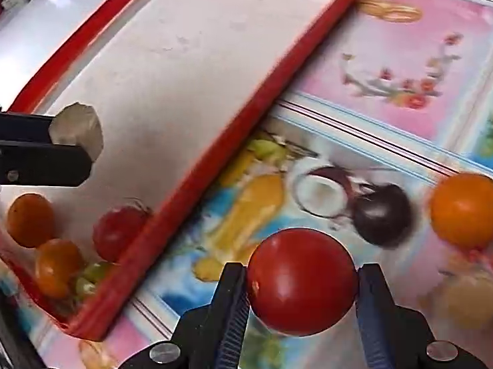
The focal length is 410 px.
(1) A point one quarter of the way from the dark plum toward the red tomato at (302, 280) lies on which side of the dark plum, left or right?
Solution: left
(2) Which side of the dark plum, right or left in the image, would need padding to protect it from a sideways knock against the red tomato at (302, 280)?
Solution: left
